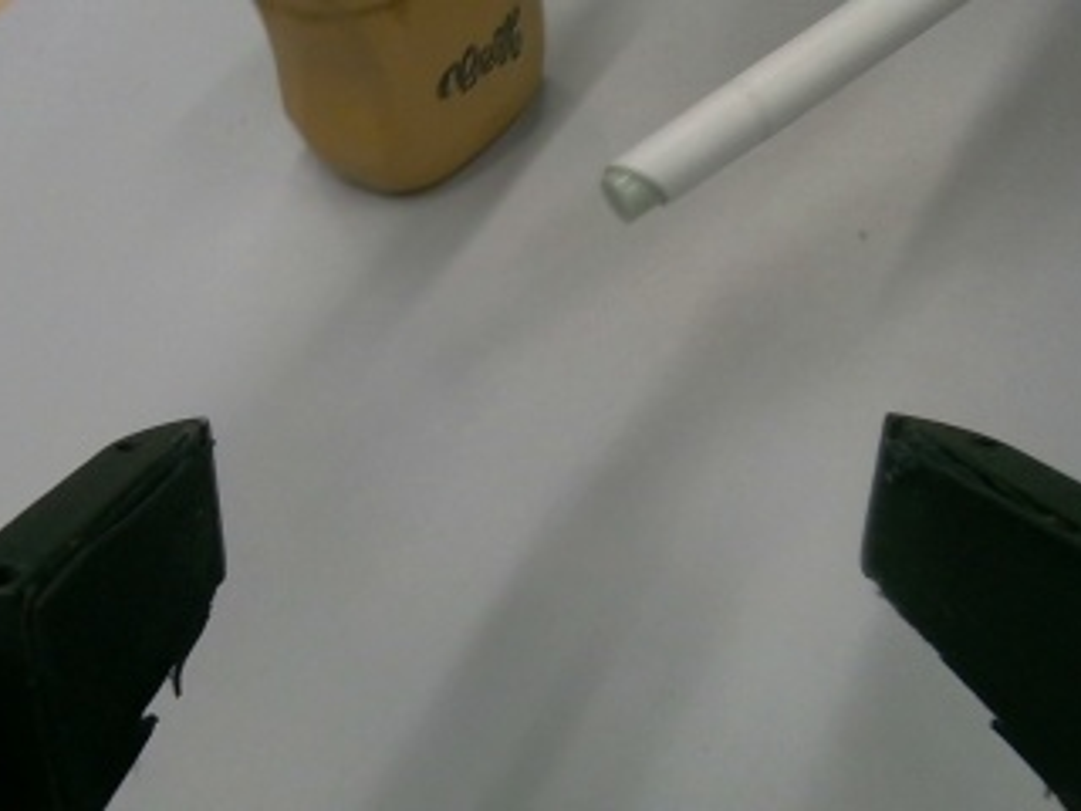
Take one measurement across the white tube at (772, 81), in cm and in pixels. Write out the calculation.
Physical size ≈ 1.2 cm
Edges: (759, 61), (797, 117)
Size in pixels = √((797 − 759)² + (117 − 61)²) = 68 px
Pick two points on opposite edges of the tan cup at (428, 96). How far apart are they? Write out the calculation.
Physical size ≈ 7.5 cm
Edges: (282, 96), (532, 96)
Size in pixels = 532 − 282 = 250 px
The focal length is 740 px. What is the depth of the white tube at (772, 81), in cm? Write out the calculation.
Distance = focal length × physical size ÷ size in pixels = 740 × 1.2 ÷ 68 = 13.1 cm
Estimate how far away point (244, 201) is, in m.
0.243
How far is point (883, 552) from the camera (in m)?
0.087
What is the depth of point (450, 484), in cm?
17.9
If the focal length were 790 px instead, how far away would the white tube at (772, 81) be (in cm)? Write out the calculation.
Distance = focal length × physical size ÷ size in pixels = 790 × 1.2 ÷ 68 = 13.9 cm
